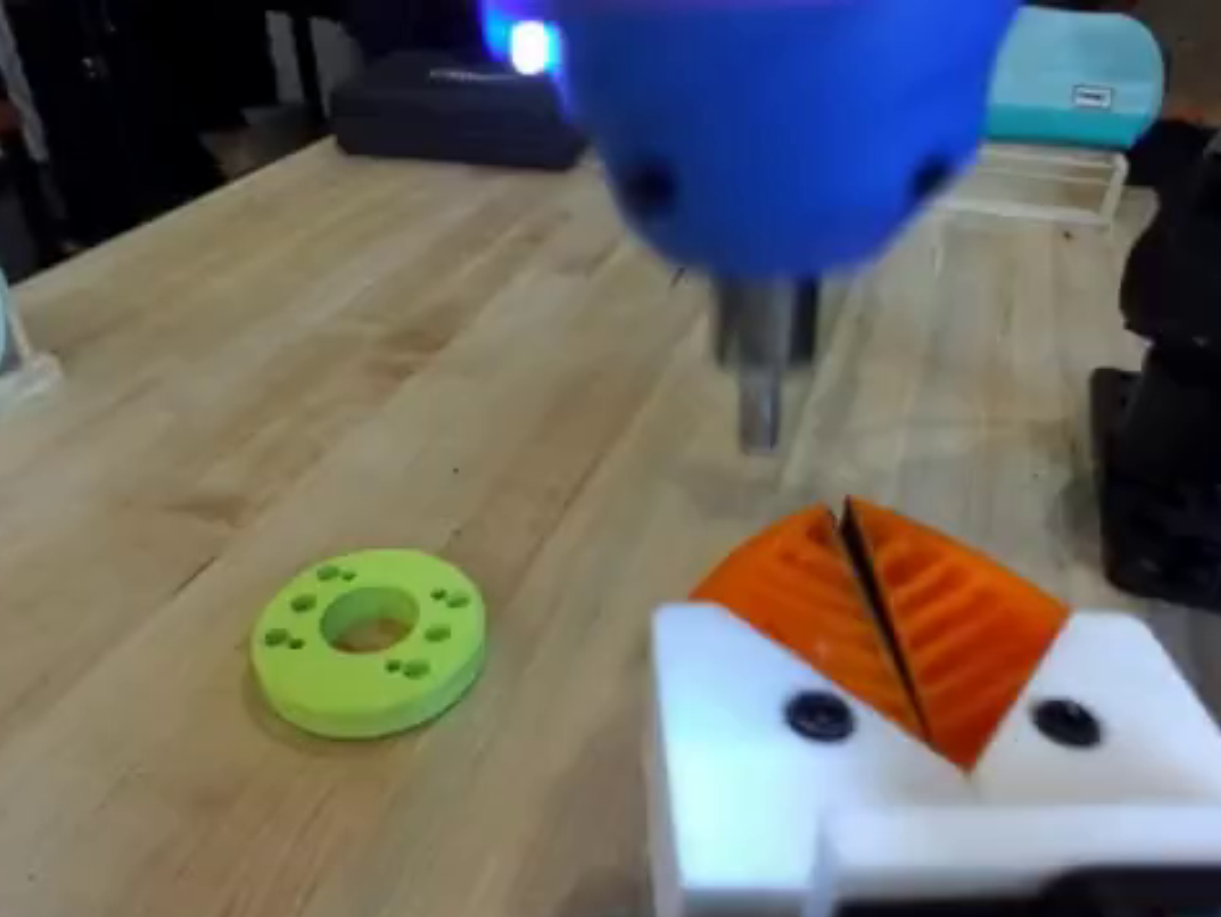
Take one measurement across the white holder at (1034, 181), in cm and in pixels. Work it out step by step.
Actual size: about 5.5 cm
Edges: (1032, 217), (1039, 148)
Size in the image = sqrt((1039 - 1032)^2 + (217 - 148)^2) = 69 px
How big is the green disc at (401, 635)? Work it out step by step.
Actual size: about 8.5 cm
Edges: (255, 672), (482, 615)
Size in the image = sqrt((482 - 255)^2 + (672 - 615)^2) = 234 px
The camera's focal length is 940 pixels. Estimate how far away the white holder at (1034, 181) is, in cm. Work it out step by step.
Depth = focal length * actual size / size in the image = 940 * 5.5 / 69 = 74.9 cm
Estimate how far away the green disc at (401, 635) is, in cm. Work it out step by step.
Depth = focal length * actual size / size in the image = 940 * 8.5 / 234 = 34.1 cm
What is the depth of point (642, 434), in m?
0.51
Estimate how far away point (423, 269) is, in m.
0.68
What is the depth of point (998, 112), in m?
0.74
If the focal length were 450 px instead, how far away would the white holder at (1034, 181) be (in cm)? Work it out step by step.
Depth = focal length * actual size / size in the image = 450 * 5.5 / 69 = 35.9 cm
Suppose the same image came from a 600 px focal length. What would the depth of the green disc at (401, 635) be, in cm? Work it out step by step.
Depth = focal length * actual size / size in the image = 600 * 8.5 / 234 = 21.8 cm
